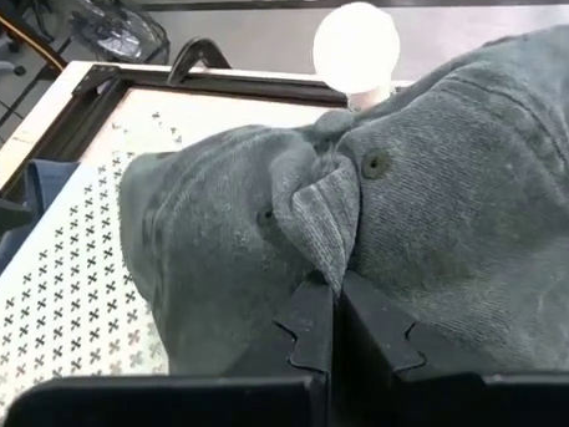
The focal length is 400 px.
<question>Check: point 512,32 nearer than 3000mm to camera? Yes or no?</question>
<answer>Yes</answer>
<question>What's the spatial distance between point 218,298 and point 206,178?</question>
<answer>35mm</answer>
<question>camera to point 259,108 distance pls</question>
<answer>475mm</answer>
